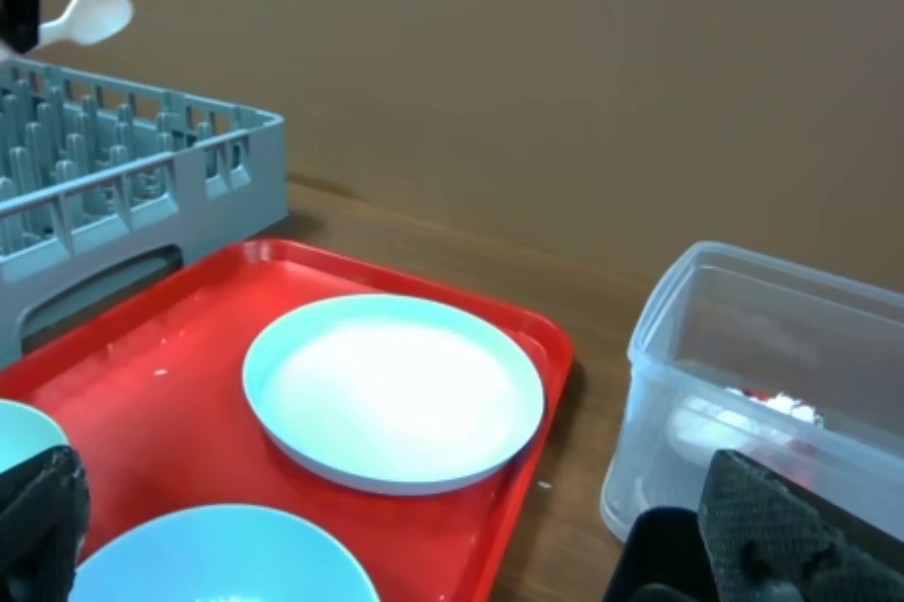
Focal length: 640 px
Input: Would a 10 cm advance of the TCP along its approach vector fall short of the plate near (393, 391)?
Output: Yes
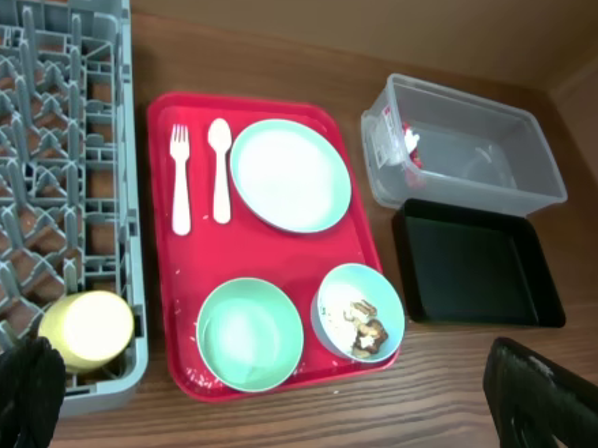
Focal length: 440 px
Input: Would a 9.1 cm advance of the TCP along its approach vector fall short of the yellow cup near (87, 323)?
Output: Yes
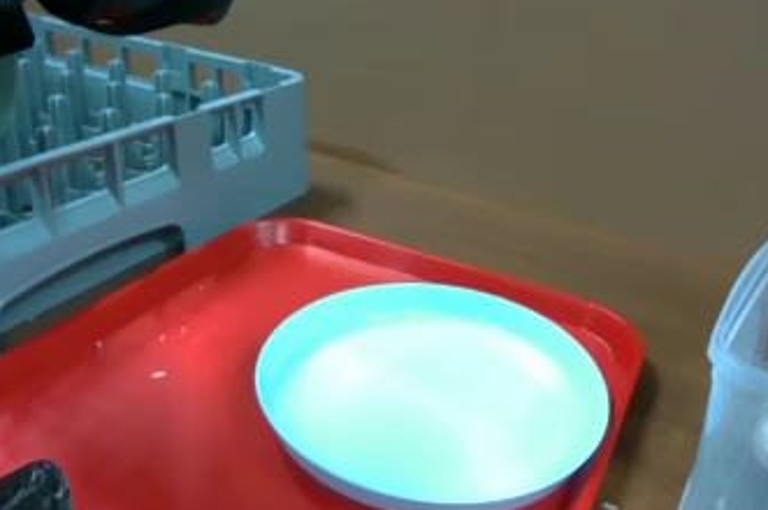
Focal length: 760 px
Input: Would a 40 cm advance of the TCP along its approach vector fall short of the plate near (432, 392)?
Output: No
